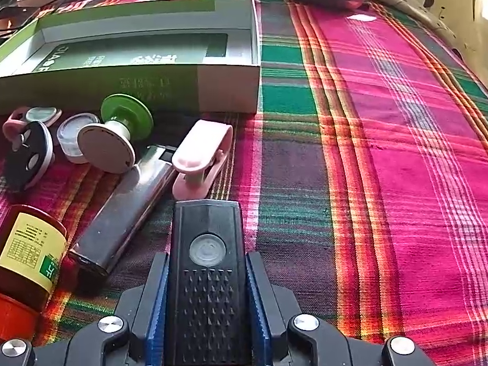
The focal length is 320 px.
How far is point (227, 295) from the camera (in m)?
0.100
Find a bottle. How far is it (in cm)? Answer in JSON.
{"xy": [18, 277], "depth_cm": 10.3}
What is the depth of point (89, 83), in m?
0.196
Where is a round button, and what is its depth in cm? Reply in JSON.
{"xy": [206, 251], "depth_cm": 11.0}
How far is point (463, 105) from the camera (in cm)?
21.1
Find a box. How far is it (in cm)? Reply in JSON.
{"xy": [186, 53], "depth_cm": 26.3}
